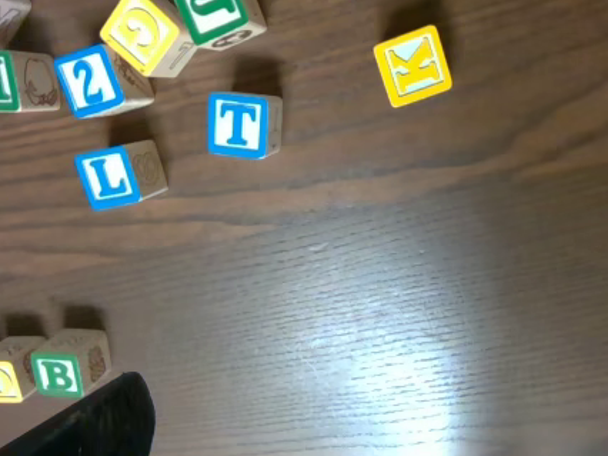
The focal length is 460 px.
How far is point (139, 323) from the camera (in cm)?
30.3
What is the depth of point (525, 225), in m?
0.266
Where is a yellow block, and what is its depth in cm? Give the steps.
Location: (140, 30)
Opposite edges: (115, 8), (166, 52)
Span in pixels = √((166 - 115)² + (52 - 8)²) = 67 px
True span ≈ 3.1 cm
Depth = focal length × true span / span in pixels = 460 × 3.1 / 67 = 21.3 cm
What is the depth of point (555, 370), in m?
0.290
